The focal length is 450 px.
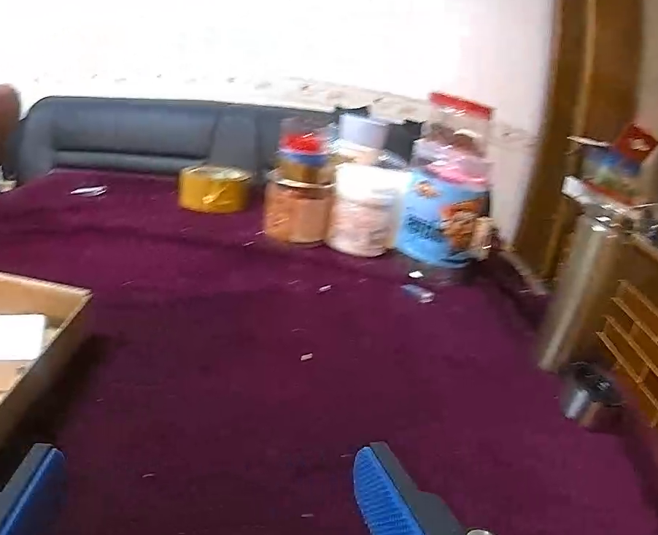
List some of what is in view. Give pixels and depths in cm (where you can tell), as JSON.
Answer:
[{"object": "cardboard tray", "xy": [57, 328]}, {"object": "bench", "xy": [268, 361], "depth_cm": 34.2}, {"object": "dark sofa", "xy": [137, 142], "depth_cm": 149.4}]

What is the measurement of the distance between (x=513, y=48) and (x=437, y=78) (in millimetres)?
405

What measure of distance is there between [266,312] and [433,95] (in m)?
0.335

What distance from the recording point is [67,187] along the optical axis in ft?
2.186

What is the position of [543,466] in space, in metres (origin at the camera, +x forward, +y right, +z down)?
(0.296, 0.175, 0.139)

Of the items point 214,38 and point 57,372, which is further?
point 214,38

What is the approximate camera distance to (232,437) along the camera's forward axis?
0.259m

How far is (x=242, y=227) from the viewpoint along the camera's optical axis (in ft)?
2.008

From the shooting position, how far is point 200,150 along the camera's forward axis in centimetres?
152.8

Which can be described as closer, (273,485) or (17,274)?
(273,485)

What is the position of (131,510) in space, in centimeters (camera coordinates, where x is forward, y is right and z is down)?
(18.9, -9.6, 12.4)

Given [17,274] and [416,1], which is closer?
[17,274]

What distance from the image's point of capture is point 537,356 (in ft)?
1.454

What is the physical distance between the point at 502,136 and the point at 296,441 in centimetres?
186.7

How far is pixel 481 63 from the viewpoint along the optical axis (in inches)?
66.89

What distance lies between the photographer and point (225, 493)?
218 millimetres

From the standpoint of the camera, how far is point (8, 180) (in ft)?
4.574

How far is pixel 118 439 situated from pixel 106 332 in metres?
0.120
